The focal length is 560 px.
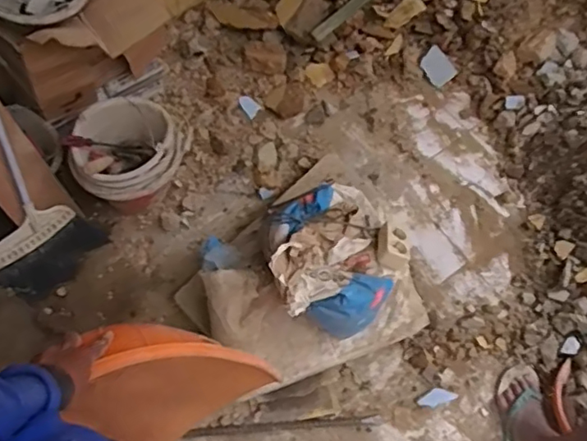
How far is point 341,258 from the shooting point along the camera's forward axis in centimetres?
123.2

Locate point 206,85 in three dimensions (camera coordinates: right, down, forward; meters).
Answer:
(-0.284, -0.436, 1.819)

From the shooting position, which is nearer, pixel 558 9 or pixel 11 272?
pixel 11 272

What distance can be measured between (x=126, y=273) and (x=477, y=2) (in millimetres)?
1451

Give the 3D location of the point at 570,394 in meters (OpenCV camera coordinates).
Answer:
(0.711, 0.450, 1.484)

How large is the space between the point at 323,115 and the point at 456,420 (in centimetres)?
96.8

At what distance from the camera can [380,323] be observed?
1408 mm

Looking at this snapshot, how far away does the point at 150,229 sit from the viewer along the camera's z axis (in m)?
1.608

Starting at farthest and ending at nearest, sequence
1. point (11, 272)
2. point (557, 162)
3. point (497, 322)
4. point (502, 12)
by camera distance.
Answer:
point (502, 12) → point (557, 162) → point (497, 322) → point (11, 272)

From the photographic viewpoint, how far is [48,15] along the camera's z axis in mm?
1238

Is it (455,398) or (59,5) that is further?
(455,398)

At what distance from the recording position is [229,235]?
1.639m

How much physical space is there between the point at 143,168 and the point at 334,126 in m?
0.648

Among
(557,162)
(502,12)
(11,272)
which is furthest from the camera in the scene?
(502,12)

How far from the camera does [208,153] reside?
1724 millimetres

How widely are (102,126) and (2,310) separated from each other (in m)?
0.553

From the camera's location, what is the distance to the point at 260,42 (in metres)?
1.845

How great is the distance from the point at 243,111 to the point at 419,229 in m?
0.665

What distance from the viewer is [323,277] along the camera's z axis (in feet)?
3.853

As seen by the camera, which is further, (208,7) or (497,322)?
(208,7)

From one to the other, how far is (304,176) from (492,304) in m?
0.636

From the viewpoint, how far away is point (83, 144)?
4.693ft

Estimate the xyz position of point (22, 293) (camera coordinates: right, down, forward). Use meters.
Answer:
(-0.721, 0.194, 1.455)
